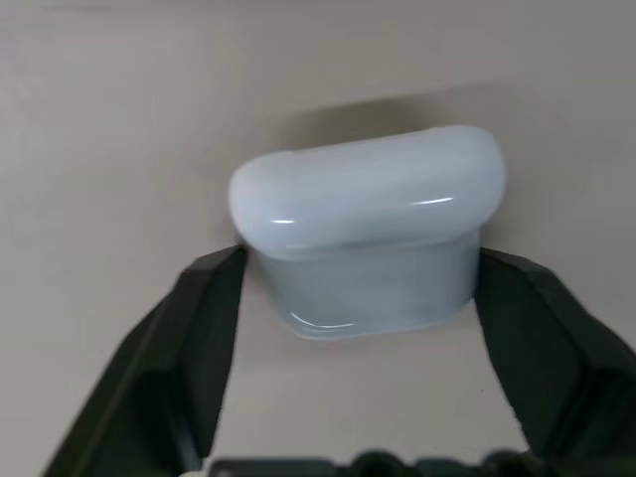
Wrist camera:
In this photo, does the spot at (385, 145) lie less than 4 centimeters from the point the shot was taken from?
nope
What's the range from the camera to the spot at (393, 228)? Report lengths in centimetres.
about 7.5 centimeters
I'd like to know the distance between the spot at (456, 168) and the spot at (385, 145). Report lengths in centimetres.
about 1.4 centimeters
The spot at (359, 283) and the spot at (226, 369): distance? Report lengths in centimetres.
about 3.4 centimeters
